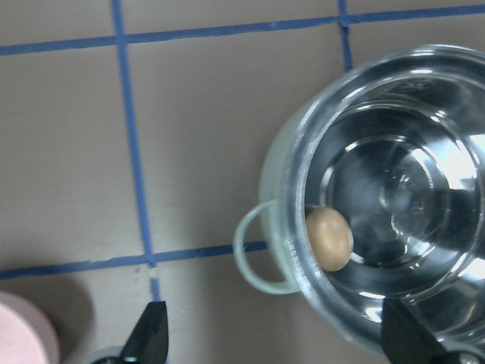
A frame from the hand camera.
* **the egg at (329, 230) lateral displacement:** right 6 cm
